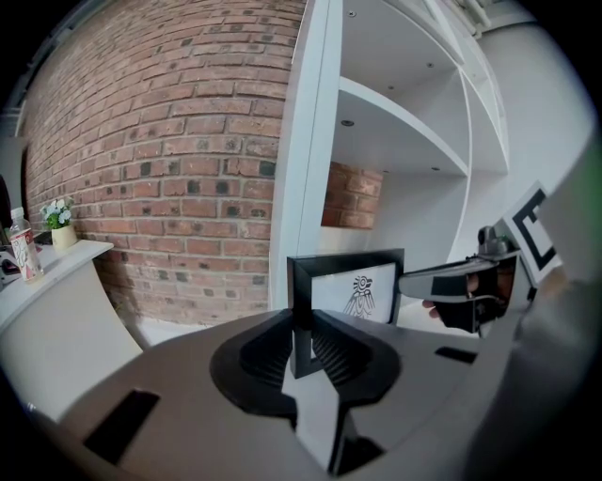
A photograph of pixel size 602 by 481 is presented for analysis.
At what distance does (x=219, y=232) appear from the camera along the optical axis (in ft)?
1.274

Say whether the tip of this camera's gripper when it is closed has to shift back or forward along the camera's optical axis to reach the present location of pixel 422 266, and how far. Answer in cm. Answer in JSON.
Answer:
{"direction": "forward", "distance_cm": 12.3}

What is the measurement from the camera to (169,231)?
0.347 meters

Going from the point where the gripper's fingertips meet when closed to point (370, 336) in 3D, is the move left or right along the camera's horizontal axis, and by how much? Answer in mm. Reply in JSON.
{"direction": "right", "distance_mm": 27}

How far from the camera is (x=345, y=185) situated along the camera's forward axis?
432 mm

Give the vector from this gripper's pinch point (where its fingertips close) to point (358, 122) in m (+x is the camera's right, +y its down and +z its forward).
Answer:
(0.055, -0.179, 0.013)

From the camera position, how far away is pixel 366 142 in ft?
0.556

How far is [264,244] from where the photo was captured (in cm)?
43.3

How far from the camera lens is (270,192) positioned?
0.386 m

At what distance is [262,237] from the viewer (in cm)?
42.4

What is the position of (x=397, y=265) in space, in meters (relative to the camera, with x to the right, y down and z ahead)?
(0.120, 0.034, 0.155)

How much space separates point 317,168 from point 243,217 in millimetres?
344

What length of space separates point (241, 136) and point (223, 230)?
27.0 cm

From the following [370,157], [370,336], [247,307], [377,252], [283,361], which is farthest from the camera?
[247,307]

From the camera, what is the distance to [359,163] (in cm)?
28.7

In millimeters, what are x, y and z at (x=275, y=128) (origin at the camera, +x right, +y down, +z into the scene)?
(-70, -304, 331)

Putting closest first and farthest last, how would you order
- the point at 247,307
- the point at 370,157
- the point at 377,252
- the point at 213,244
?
the point at 377,252 → the point at 370,157 → the point at 213,244 → the point at 247,307

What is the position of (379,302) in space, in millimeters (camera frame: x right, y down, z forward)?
(91, 74, 145)

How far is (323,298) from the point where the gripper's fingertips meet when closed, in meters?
0.019

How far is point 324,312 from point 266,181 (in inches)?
14.43

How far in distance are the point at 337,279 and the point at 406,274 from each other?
99 mm

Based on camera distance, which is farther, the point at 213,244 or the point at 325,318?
the point at 213,244

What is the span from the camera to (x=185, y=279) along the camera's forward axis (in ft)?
1.329

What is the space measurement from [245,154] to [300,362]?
439 millimetres

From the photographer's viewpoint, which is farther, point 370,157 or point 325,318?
point 370,157

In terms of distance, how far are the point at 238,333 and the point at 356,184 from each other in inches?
19.29

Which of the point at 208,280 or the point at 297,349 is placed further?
the point at 208,280
